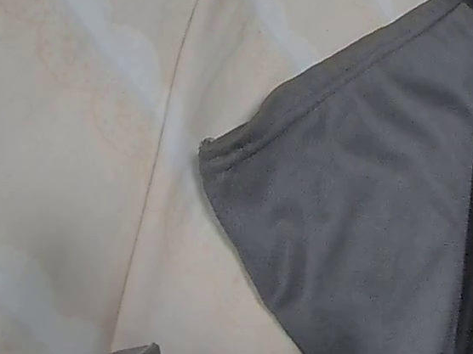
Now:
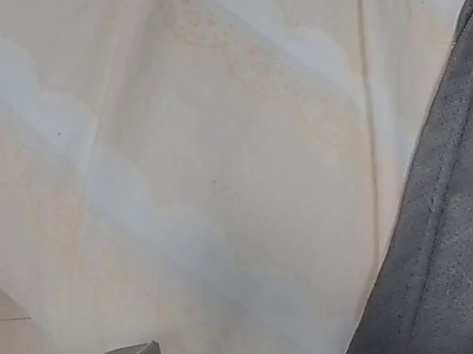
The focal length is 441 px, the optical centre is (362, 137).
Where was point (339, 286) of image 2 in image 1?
[82, 287]
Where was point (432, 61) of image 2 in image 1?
[247, 91]
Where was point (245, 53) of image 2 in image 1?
[58, 37]
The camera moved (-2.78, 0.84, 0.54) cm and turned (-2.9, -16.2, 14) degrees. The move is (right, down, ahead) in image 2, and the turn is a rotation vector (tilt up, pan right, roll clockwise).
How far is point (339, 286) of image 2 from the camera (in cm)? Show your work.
Match in image 1: (82, 287)
Lens distortion: too large to triangulate
Depth by eye ≈ 12.4 cm
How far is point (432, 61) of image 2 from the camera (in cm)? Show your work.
Match in image 1: (247, 91)
Lens distortion: small
Corrected for the turn = (247, 91) rotated by (2.9, 16.2, -14) degrees = (363, 84)
Parallax in x = 363 − 432 = -69 px
Pixels from centre = 363 − 362 = 1 px
Depth = (focal length × move right − pixels from centre × move ahead) ÷ parallax = (441 × (-2.78) − 1 × 0.54) ÷ (-69) = (-1225.98 − 0.54) ÷ (-69) = -1226.52 ÷ (-69) = 17.8 cm
